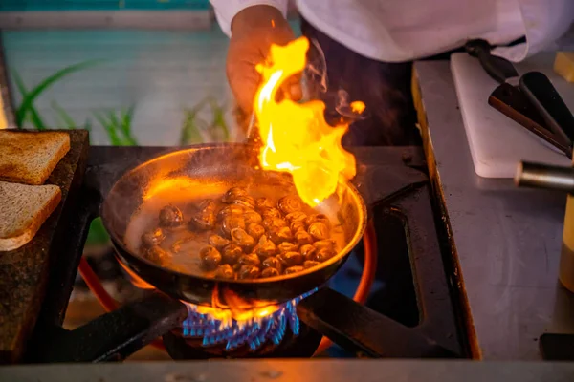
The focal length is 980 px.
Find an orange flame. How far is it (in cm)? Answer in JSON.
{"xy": [299, 131], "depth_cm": 119.4}
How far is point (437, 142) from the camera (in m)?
1.14
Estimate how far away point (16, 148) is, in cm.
110.9
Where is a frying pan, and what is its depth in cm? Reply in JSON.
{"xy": [222, 178], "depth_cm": 115.2}
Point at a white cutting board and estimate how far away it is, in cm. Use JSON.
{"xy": [498, 127], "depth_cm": 113.5}
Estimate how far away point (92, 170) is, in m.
1.12
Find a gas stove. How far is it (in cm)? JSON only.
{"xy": [298, 322], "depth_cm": 99.9}
